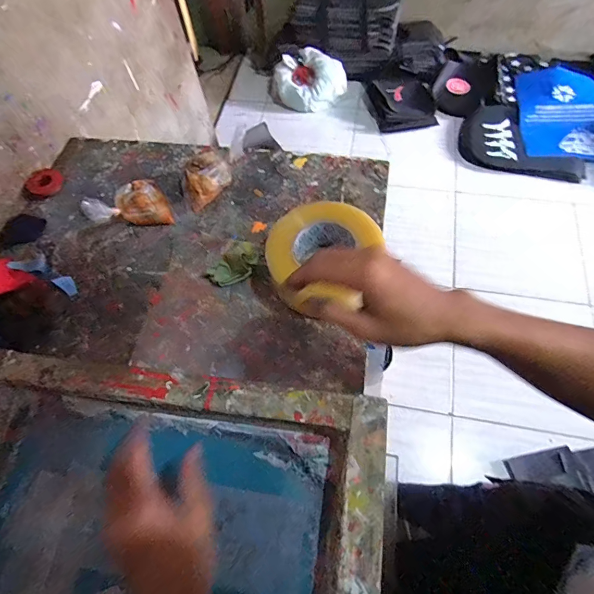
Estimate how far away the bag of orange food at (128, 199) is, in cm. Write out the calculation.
Edge pixels: (80, 202), (168, 202)
Physical size ≈ 12.9 cm
Size in the image = 168 - 80 = 88 px
Focal length ≈ 380 px
Depth = focal length · physical size / size in the image = 380 · 12.9 / 88 = 55.7 cm
